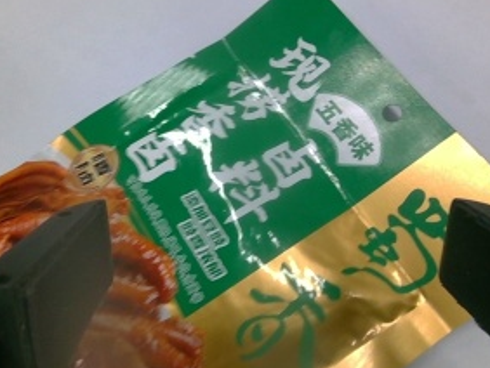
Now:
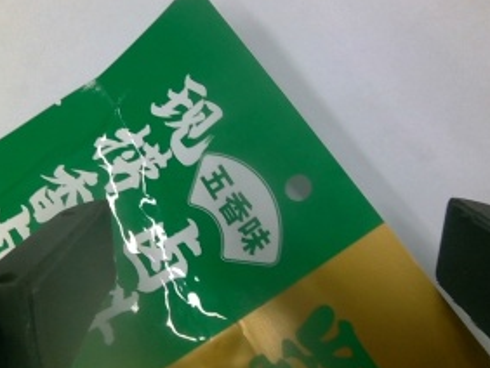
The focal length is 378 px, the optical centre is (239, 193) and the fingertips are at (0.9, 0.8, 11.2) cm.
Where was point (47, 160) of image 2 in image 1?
[190, 97]
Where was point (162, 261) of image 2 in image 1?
[292, 167]
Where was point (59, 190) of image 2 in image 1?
[205, 117]
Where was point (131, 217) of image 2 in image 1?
[264, 138]
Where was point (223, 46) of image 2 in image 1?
[327, 17]
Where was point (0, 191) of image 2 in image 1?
[154, 119]
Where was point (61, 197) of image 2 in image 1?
[208, 122]
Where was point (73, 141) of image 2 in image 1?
[210, 84]
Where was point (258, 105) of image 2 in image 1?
[357, 58]
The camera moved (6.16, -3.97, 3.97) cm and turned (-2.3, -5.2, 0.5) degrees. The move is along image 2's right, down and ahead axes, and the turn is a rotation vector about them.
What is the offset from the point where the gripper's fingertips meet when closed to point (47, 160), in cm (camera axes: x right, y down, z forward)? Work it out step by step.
Match in image 1: (190, 97)
Lens distortion: small
Without the rotation = (190, 97) rotated by (2.3, 5.2, -0.5) degrees = (223, 82)
Disparity in x = 223 - 47 = 176 px
Pixels from centre = 223 - 239 = -16 px
Depth = (focal length * move right - pixels from centre * move ahead) / disparity = (378 * 6.16 - (-16) * 3.97) / 176 = (2328.48 - (-63.52)) / 176 = 2392 / 176 = 13.6 cm
Right of the camera = (x - centre x) * depth / focal length = (47 - 239) * 13.6 / 378 = -6.9 cm
Down from the camera = (y - centre y) * depth / focal length = (160 - 193) * 13.6 / 378 = -1.2 cm
From the fingertips = (right, down, depth) - fingertips = (-6.9, -1.2, 13.6) - (0.9, 0.8, 11.2) = (-7.8, -2.0, 2.4) cm
Between the fingers? no
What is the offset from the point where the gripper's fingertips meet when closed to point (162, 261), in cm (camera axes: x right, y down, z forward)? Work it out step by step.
Match in image 1: (292, 167)
Lens distortion: small
Without the rotation = (292, 167) rotated by (2.3, 5.2, -0.5) degrees = (327, 150)
Disparity in x = 327 - 162 = 165 px
Pixels from centre = 327 - 239 = 88 px
Depth = (focal length * move right - pixels from centre * move ahead) / disparity = (378 * 6.16 - 88 * 3.97) / 165 = (2328.48 - 349.36) / 165 = 1979.12 / 165 = 12.0 cm
Right of the camera = (x - centre x) * depth / focal length = (162 - 239) * 12.0 / 378 = -2.4 cm
Down from the camera = (y - centre y) * depth / focal length = (261 - 193) * 12.0 / 378 = 2.2 cm
From the fingertips = (right, down, depth) - fingertips = (-2.4, 2.2, 12.0) - (0.9, 0.8, 11.2) = (-3.3, 1.4, 0.8) cm
Between the fingers? maybe
